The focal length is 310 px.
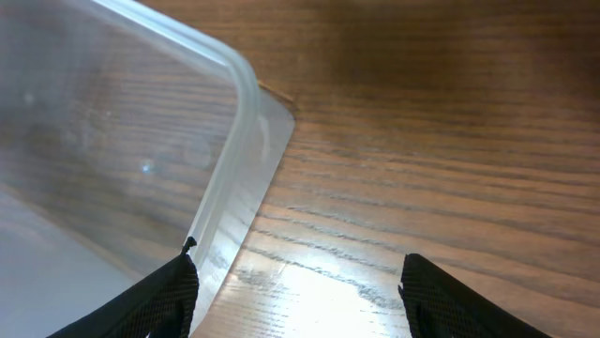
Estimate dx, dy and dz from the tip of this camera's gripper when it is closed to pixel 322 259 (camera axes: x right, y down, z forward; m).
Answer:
(0.016, 0.023, 0.097)

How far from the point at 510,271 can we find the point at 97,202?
279 millimetres

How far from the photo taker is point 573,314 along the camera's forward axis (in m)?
0.16

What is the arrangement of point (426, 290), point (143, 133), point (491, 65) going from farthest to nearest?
point (143, 133), point (491, 65), point (426, 290)

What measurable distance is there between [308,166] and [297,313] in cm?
9.6

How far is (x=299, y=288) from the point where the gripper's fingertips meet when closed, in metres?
0.11

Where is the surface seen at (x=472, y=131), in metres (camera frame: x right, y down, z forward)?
(0.096, -0.020, 0.167)

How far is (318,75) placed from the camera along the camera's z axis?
0.606 feet

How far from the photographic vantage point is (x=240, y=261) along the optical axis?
0.20 m

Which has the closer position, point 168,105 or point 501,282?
point 501,282

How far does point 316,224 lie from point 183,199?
0.10 meters

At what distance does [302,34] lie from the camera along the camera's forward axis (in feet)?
0.61

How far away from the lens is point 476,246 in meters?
0.17

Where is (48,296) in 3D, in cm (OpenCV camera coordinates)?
(-20.6, 10.6, 24.9)

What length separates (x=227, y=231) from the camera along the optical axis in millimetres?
206

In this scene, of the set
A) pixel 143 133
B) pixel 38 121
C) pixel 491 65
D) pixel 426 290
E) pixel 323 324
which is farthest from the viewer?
pixel 38 121

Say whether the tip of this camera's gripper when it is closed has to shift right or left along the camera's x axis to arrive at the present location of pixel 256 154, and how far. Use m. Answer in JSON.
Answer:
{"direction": "left", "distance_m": 0.026}

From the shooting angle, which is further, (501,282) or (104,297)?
(104,297)

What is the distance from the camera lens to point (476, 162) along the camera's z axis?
0.549 feet

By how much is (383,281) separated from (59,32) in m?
0.29

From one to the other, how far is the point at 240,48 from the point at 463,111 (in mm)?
139

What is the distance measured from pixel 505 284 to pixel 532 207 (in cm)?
4.5

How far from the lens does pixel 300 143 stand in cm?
19.0

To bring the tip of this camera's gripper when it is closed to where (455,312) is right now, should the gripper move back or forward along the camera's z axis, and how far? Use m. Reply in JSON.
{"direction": "back", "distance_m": 0.030}

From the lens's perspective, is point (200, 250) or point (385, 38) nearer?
point (385, 38)

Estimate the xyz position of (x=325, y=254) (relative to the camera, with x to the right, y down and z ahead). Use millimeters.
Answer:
(18, 55, 191)

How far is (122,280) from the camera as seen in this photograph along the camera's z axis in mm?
230
